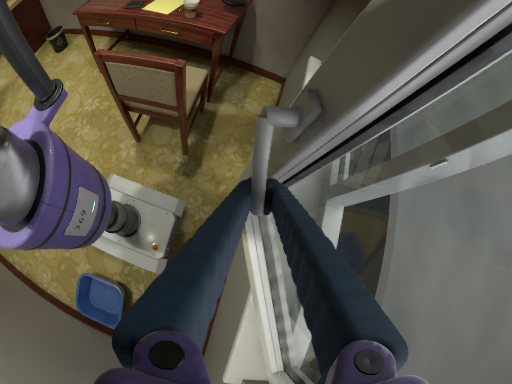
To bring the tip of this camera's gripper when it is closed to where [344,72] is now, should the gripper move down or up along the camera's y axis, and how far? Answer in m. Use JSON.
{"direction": "up", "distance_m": 0.098}

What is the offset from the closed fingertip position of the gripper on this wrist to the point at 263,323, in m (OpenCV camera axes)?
(0.010, 0.330, 0.164)

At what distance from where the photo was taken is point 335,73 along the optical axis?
0.149m

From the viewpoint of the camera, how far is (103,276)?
3.737ft

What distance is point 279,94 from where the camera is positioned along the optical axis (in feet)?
5.798

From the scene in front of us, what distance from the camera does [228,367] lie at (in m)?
0.497

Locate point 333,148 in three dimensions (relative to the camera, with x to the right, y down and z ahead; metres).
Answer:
(0.086, -0.049, 0.222)

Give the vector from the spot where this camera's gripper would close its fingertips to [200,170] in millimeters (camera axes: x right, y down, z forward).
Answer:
(-412, -160, 1198)

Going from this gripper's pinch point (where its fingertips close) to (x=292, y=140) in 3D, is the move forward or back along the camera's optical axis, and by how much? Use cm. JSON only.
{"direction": "back", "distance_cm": 7.1}

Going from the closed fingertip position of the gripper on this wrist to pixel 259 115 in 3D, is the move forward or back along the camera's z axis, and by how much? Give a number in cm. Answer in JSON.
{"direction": "back", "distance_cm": 10.6}

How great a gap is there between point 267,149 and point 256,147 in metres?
0.011

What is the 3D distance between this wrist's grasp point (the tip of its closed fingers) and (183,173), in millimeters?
1282

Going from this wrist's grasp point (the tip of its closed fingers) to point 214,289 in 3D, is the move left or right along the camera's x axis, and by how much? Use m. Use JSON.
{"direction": "left", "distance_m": 0.028}

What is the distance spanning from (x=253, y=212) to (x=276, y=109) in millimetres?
125

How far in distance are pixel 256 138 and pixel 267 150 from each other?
1.7 cm

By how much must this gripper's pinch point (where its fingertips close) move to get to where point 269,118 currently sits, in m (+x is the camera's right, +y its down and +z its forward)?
(0.004, -0.072, -0.114)

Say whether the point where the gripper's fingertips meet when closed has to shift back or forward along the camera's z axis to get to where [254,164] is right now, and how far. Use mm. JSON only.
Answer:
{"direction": "back", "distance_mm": 83}

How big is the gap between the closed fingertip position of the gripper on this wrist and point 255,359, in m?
0.568

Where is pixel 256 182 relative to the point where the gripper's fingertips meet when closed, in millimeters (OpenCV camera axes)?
(-8, -14, -72)

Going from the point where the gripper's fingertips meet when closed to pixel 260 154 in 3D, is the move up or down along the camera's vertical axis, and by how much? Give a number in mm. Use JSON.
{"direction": "up", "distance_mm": 42}
